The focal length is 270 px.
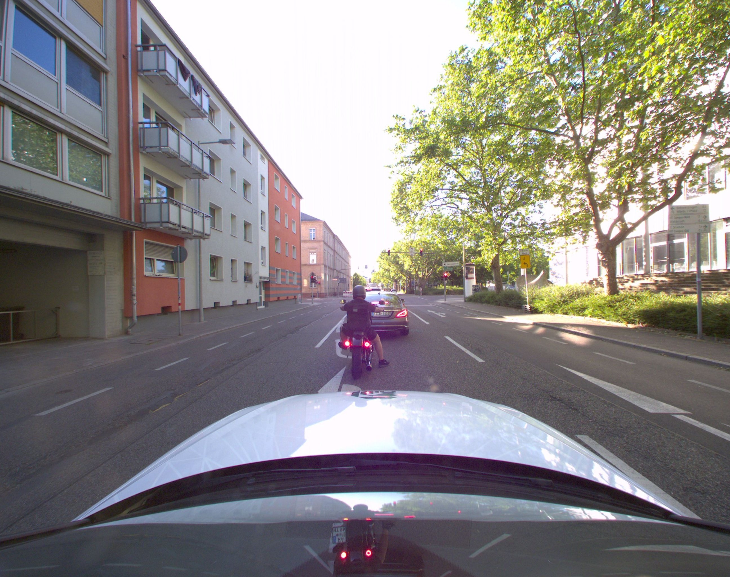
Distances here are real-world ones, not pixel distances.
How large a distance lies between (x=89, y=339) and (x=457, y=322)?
43.0ft

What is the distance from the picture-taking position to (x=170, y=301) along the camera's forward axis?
37.4 feet

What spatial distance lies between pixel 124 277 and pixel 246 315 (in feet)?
24.0

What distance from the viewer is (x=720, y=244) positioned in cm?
1785

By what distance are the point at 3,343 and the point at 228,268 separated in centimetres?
875

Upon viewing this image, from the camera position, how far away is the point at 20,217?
22.1 ft

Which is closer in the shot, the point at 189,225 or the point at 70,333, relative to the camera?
the point at 70,333

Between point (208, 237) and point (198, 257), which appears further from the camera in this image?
point (198, 257)

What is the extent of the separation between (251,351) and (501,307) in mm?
16298

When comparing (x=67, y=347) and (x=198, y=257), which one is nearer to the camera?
(x=67, y=347)

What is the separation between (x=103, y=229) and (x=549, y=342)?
14042mm

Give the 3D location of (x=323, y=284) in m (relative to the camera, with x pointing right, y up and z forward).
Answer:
(-8.37, 0.34, 48.62)

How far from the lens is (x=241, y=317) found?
1537 centimetres

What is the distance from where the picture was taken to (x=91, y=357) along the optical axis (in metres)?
6.66

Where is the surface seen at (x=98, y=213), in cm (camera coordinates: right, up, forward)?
(-771, 205, 776)

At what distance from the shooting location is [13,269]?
910 cm

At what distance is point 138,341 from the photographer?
861 cm

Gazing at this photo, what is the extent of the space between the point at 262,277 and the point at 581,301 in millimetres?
19720

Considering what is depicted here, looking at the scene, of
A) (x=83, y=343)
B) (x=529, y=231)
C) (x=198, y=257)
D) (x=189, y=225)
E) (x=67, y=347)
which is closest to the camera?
(x=67, y=347)

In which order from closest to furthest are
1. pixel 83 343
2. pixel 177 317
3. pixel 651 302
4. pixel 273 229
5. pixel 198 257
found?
pixel 83 343 → pixel 651 302 → pixel 177 317 → pixel 198 257 → pixel 273 229

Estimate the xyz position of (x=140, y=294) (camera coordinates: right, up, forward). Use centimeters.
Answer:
(-839, -27, 998)

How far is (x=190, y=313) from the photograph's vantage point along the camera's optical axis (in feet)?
42.4

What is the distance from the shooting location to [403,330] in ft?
28.9
